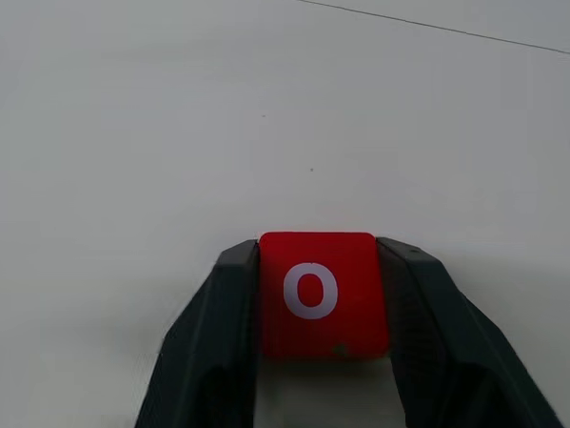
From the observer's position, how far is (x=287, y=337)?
85mm

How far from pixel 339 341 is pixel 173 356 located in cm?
3.9

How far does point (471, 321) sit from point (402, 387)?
2.2 centimetres

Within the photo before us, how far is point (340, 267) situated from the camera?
90 mm

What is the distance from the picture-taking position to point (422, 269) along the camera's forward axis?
0.241 feet

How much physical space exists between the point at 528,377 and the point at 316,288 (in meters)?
0.043

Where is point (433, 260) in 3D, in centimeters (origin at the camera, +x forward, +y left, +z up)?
(7.6, -3.0, -0.9)

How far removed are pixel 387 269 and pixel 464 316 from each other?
0.075ft

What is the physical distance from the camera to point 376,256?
9.2 cm

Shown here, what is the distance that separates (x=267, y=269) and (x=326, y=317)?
1.8 centimetres

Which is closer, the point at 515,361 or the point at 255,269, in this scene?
the point at 515,361

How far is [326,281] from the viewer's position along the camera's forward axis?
89 mm

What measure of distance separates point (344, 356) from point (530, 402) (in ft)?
0.121

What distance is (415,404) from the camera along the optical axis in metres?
0.071

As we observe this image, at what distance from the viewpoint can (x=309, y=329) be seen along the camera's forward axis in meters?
0.086

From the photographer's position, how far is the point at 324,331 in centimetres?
8.6

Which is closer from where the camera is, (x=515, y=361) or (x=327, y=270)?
(x=515, y=361)

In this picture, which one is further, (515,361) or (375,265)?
(375,265)

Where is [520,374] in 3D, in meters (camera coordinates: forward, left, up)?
(0.060, -0.037, -0.025)

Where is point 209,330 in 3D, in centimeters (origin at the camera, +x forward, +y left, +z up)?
(6.3, 1.3, -2.0)

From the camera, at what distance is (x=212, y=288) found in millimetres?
70
